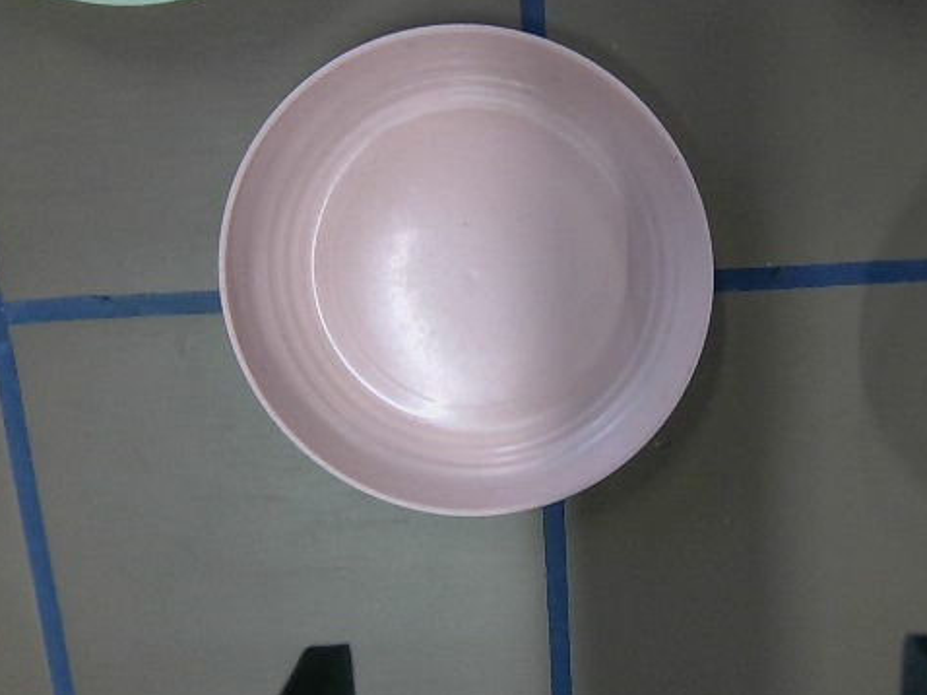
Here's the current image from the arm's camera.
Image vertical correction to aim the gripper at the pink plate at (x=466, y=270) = up
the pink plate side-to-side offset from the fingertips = left by 4.9 centimeters
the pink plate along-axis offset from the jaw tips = 22.7 centimeters
